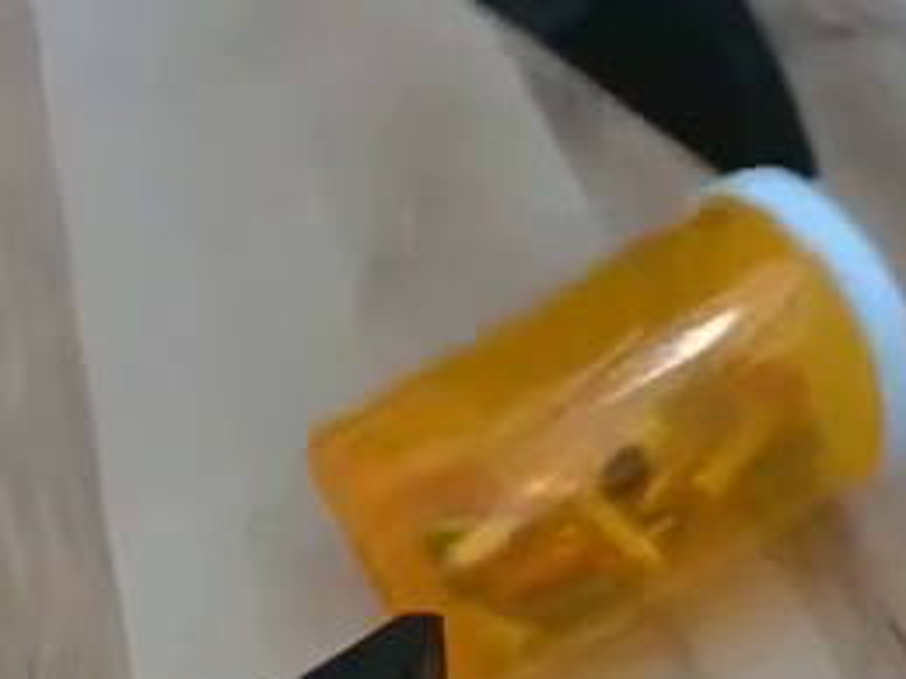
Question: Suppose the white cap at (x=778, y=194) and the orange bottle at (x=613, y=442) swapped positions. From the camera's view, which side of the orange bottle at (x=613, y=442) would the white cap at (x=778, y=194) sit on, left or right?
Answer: left

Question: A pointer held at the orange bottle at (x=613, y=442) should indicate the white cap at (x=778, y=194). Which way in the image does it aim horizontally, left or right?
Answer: right

